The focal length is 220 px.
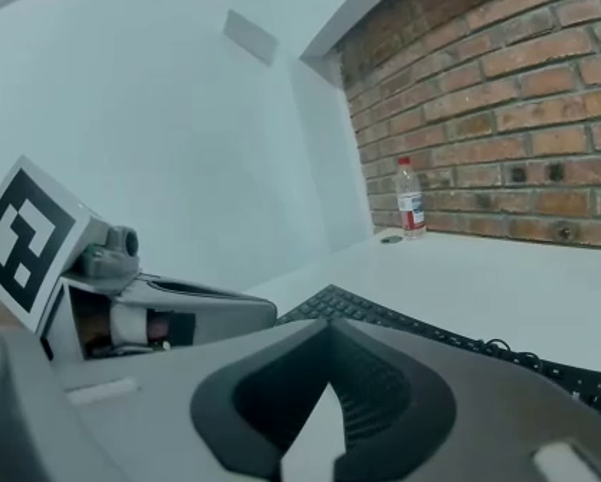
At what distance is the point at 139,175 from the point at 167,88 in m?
0.306

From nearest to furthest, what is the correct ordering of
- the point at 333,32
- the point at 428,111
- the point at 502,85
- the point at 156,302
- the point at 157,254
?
the point at 156,302, the point at 502,85, the point at 428,111, the point at 333,32, the point at 157,254

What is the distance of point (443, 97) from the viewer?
0.383 m

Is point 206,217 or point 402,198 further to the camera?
point 206,217

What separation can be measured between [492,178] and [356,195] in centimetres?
46.1

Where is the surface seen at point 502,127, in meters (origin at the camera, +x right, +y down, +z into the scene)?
(0.405, -0.222, 0.293)

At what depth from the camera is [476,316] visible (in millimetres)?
230

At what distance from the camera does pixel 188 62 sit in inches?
23.37

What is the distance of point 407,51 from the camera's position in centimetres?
40.6

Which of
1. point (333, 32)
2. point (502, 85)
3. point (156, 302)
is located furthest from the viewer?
point (333, 32)

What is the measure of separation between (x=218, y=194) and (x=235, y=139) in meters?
0.200

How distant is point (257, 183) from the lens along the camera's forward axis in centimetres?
75.6

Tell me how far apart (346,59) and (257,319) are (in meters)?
0.853

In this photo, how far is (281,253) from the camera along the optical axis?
824 millimetres

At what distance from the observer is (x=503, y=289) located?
0.247m

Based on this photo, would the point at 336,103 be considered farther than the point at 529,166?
Yes

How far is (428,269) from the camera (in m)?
0.384

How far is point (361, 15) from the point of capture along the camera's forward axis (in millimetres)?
410

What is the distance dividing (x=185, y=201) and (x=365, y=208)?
628mm

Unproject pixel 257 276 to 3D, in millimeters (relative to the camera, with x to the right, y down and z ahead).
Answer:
(-158, 129, 801)

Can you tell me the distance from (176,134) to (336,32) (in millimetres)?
608

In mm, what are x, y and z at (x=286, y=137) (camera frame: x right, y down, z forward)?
(-60, -376, 749)
